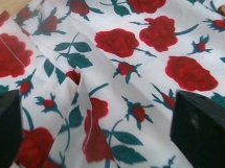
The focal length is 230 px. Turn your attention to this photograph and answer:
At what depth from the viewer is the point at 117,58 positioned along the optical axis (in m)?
0.164

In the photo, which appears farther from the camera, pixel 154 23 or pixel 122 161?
pixel 154 23

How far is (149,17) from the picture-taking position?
18.7cm

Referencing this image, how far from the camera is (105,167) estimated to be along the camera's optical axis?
12.5cm

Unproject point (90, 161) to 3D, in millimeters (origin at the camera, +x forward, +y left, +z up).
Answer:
(125, 12, -43)

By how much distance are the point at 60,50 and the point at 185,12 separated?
103 millimetres

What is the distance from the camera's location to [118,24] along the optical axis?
0.181m

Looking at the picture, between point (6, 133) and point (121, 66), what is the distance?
0.100 meters

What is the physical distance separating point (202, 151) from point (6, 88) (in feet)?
0.377

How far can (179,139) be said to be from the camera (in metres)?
0.097

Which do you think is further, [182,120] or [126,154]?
[126,154]

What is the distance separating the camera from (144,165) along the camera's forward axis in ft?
0.423

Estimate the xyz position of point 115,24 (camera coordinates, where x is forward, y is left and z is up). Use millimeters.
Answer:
(181, -2, 46)

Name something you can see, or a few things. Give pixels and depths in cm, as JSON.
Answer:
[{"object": "sleeve", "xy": [4, 60], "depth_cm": 14.9}]

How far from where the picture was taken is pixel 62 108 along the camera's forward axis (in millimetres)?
138

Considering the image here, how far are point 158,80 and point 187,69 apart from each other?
0.074ft

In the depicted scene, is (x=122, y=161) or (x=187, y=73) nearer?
(x=122, y=161)

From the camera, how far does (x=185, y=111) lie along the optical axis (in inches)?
3.65
